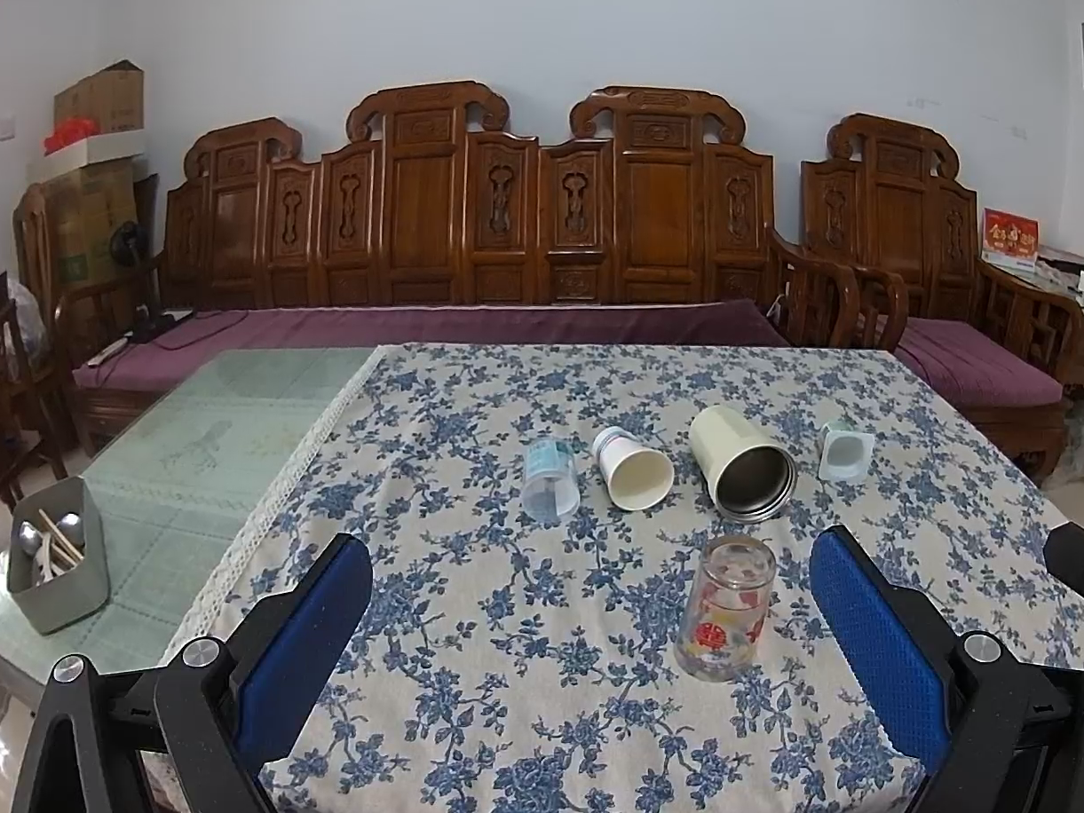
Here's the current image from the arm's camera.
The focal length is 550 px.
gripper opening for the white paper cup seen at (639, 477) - 2.6 in
